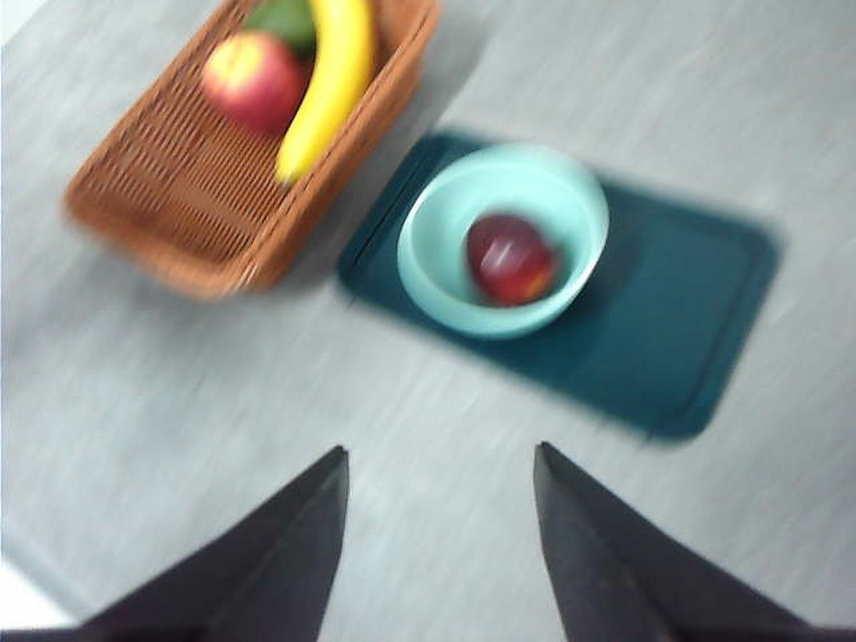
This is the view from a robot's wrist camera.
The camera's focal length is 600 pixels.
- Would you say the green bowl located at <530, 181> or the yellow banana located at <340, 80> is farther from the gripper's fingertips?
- the yellow banana
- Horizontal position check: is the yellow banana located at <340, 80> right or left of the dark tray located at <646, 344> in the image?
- left
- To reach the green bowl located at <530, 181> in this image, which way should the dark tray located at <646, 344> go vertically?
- up
